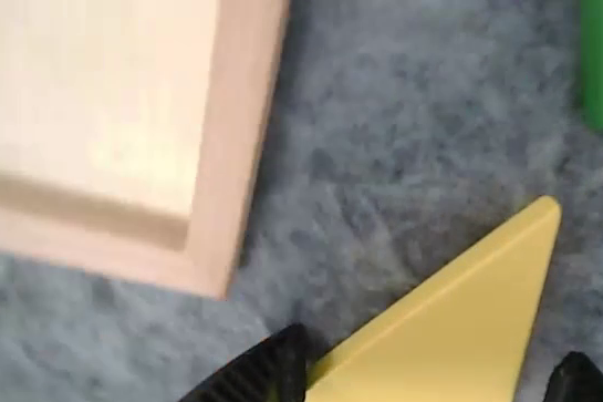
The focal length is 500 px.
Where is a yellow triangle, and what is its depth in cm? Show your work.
Position in the image: (417, 388)
Edge pixels: (364, 326), (521, 367)
Span in the image = √((521 - 364)² + (367 - 326)²) = 162 px
Physical span ≈ 3.5 cm
Distance = focal length · physical span / span in the image = 500 · 3.5 / 162 = 10.8 cm
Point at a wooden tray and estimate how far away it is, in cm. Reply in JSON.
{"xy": [123, 107], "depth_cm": 9.3}
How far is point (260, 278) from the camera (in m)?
0.111
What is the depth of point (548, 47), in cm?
8.8
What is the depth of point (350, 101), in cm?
9.4
